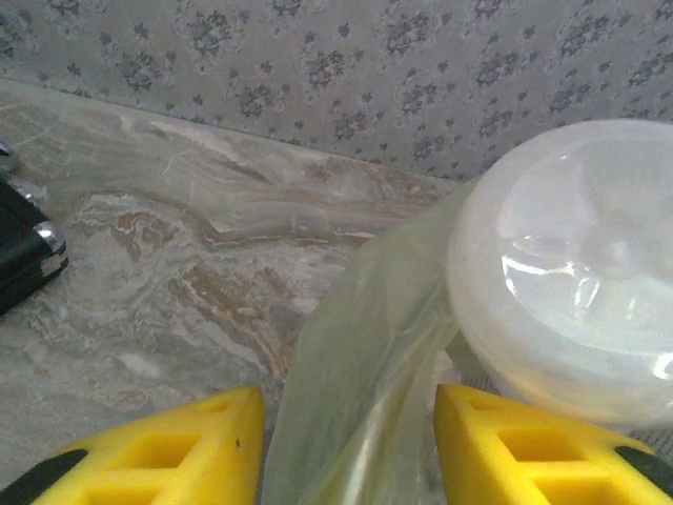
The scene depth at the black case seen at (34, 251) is 27.1 cm.
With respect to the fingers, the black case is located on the left.
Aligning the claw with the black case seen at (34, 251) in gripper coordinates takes 20.8 cm left and 4.5 cm down.
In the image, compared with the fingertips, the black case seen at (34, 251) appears higher.
